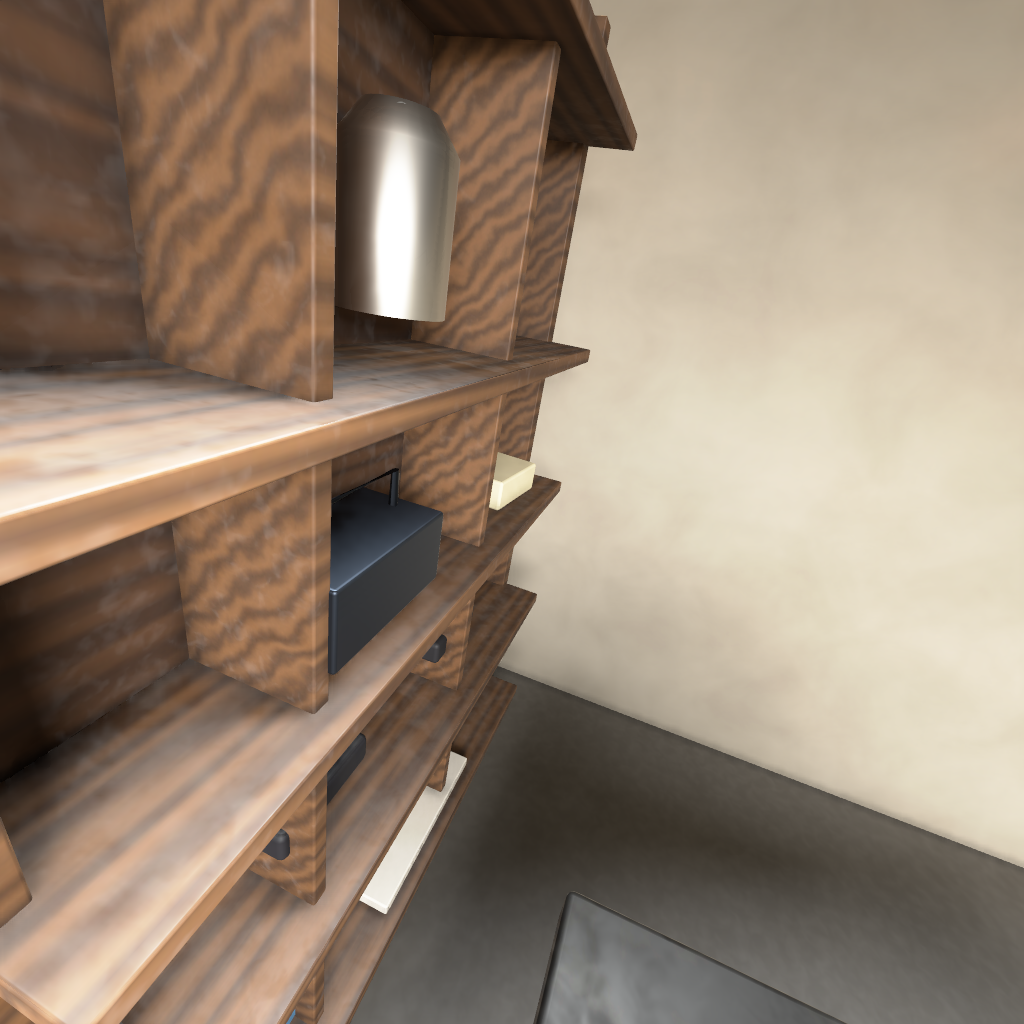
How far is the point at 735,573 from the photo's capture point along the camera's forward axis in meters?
2.008

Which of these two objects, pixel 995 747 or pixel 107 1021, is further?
pixel 995 747

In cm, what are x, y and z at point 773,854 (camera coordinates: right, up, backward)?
(99.2, -129.9, -190.1)

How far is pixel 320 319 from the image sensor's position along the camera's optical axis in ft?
1.468

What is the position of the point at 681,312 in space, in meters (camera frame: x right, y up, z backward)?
(0.594, 0.699, -1.757)

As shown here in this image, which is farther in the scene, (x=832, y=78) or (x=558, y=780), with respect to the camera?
(x=558, y=780)

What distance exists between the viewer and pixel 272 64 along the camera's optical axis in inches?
14.86

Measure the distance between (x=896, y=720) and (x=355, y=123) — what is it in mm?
2559

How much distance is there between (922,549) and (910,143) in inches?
49.65

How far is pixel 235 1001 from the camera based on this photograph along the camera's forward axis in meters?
0.691

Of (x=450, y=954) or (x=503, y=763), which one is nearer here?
(x=450, y=954)

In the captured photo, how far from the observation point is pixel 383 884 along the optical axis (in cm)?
119.4

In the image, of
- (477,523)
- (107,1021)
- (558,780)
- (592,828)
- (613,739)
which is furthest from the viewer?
(613,739)

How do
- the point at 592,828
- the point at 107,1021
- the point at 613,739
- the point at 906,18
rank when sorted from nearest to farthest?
1. the point at 107,1021
2. the point at 906,18
3. the point at 592,828
4. the point at 613,739

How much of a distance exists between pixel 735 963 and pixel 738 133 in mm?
2565

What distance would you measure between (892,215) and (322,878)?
7.084ft

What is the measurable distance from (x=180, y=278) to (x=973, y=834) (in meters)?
3.107

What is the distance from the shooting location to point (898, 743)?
202.1 cm

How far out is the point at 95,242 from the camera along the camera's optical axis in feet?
1.466

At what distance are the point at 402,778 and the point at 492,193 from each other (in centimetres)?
111.8

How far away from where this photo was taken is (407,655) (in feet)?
2.486

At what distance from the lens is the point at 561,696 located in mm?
2466

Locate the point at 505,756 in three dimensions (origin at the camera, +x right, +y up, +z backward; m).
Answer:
(-0.027, -1.025, -2.102)
